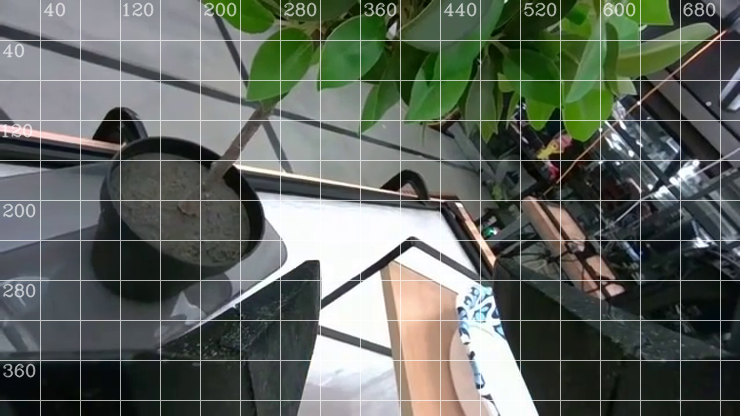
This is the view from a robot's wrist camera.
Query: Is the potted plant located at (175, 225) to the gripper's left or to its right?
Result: left
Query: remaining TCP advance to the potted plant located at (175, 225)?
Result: 0.160 m
